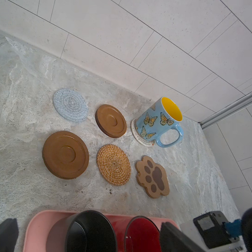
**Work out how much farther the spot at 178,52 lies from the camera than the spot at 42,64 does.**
It's 18.0 centimetres deeper.

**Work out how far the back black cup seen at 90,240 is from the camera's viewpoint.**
Depth: 26.6 centimetres.

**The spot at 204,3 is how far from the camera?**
It's about 51.2 centimetres away.

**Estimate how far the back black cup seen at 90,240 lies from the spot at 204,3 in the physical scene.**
Around 62.3 centimetres.

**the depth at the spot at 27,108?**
It's about 33.3 centimetres away.

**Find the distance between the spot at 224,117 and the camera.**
About 90.8 centimetres.

